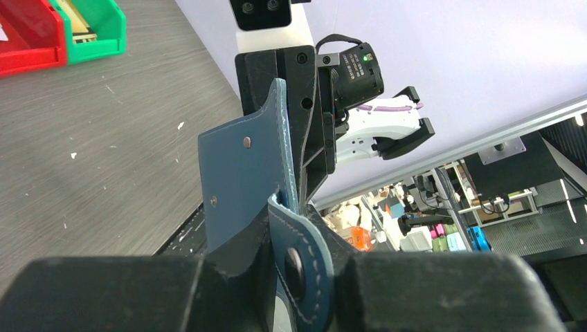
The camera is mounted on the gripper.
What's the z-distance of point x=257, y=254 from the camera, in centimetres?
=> Depth: 8.0 cm.
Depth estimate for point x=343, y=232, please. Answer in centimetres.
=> Approximately 89.8 cm.
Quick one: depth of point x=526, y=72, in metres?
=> Approximately 0.694 m.
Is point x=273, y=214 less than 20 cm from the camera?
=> yes
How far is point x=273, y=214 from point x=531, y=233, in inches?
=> They're about 223.1 in apart.
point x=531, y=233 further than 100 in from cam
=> yes
